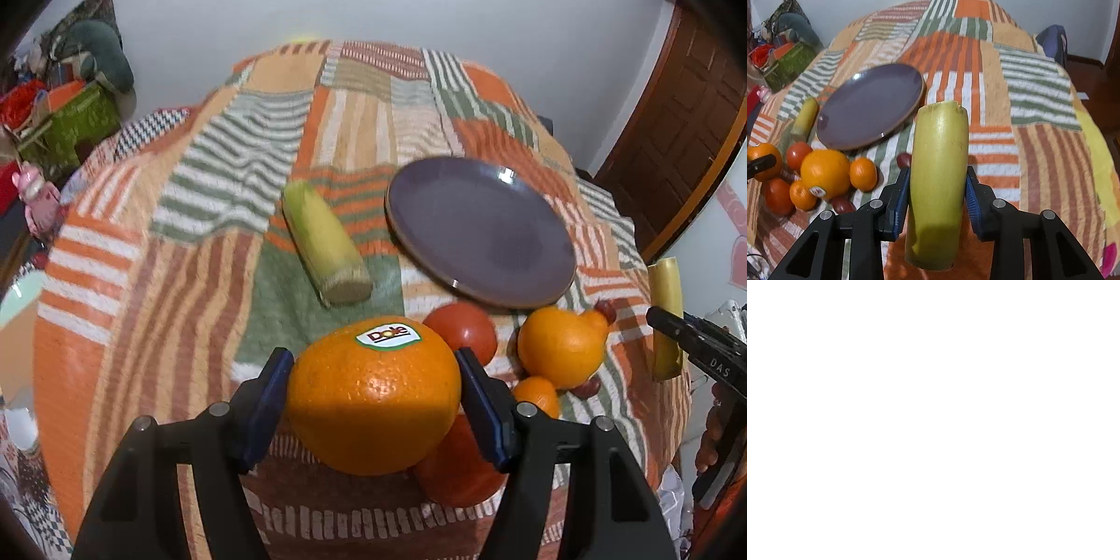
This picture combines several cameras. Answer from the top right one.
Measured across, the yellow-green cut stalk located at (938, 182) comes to 3.3 cm.
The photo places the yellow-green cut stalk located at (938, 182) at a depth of 9.0 cm.
